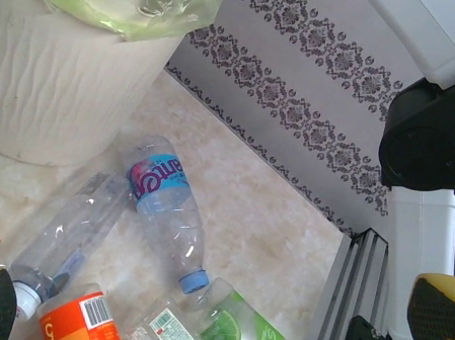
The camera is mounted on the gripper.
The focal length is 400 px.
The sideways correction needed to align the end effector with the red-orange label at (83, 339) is 10 centimetres to the left.
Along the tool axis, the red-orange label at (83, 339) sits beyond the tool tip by 15 centimetres.
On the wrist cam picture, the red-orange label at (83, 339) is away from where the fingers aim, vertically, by 21 centimetres down.
